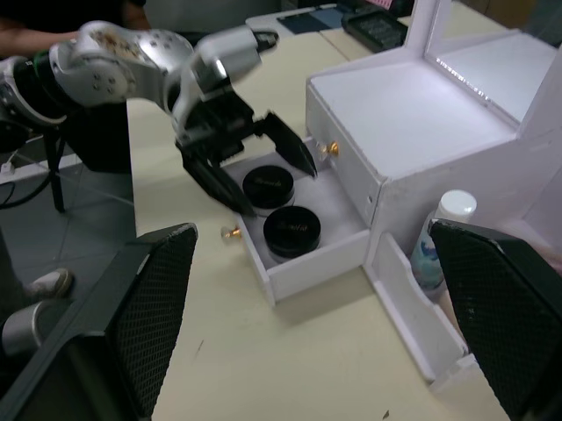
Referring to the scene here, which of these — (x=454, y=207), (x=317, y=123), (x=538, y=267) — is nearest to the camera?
(x=538, y=267)

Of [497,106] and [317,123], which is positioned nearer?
[497,106]

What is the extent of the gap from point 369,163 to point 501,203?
0.145 meters

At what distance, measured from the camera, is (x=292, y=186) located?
33.4cm

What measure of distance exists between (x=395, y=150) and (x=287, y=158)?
0.106 meters

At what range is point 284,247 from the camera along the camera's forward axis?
29.2 cm

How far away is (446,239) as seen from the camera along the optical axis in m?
0.096

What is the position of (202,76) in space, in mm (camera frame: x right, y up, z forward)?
(-54, 90, 236)

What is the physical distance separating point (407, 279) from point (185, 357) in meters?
0.184

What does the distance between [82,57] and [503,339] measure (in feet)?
1.089

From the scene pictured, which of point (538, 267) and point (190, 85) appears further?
point (190, 85)

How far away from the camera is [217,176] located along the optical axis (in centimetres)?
26.7

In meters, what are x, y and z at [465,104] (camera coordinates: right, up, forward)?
(0.157, 0.088, 0.291)

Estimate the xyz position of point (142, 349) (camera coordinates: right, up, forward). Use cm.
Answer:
(-2.7, -2.7, 6.6)

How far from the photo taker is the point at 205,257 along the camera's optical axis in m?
0.335

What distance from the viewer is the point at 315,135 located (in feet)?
1.146

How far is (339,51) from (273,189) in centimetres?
42.2

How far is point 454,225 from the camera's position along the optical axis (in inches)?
3.60

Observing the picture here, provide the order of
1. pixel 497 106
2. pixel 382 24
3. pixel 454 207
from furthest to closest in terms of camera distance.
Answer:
pixel 382 24 > pixel 497 106 > pixel 454 207

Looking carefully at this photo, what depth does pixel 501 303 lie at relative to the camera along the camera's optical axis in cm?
7.0

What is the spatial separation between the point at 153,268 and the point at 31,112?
0.326m

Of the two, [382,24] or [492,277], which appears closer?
[492,277]

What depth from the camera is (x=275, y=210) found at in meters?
0.334
